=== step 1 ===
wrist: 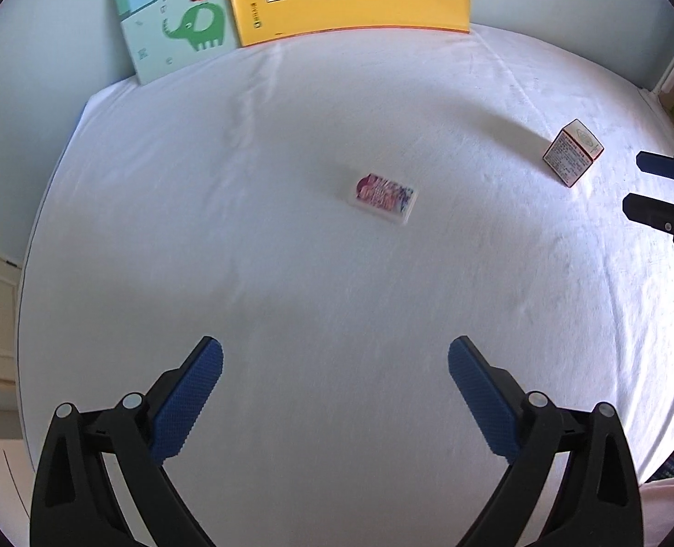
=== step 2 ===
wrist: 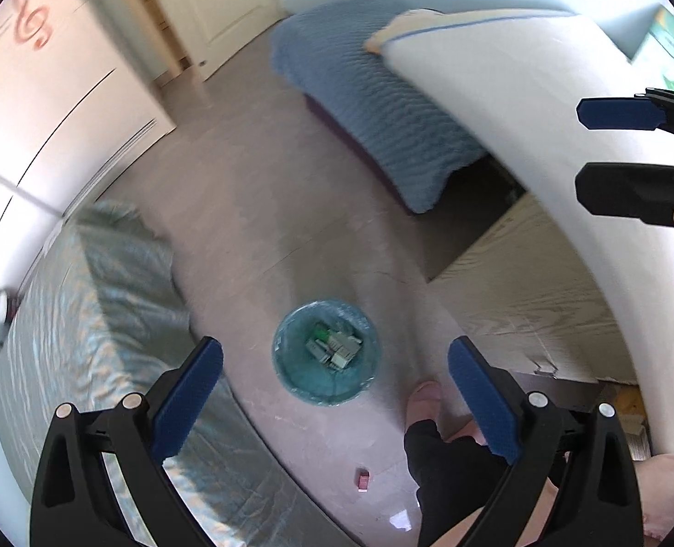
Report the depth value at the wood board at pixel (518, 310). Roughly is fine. 404 mm
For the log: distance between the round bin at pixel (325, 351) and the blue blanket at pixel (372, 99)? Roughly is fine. 636 mm
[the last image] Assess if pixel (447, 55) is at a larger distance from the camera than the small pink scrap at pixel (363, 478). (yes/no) no
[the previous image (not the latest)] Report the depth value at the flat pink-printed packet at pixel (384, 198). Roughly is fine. 192 mm
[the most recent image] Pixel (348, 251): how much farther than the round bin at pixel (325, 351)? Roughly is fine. 115 mm
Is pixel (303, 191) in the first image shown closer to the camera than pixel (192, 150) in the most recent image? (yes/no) yes
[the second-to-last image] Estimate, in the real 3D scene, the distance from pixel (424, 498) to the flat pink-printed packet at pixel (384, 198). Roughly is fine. 211 mm
